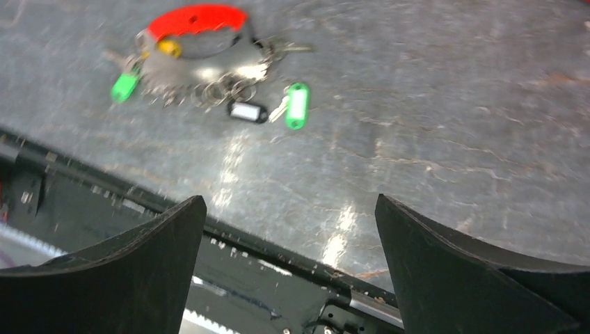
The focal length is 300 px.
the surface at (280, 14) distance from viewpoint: 31.5 centimeters.
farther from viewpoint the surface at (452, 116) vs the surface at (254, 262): The surface at (254, 262).
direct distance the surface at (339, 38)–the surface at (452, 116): 14.0 centimeters.
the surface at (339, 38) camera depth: 30.9 centimeters.
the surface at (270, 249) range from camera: 38.3 centimeters.
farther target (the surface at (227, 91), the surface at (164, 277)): The surface at (227, 91).
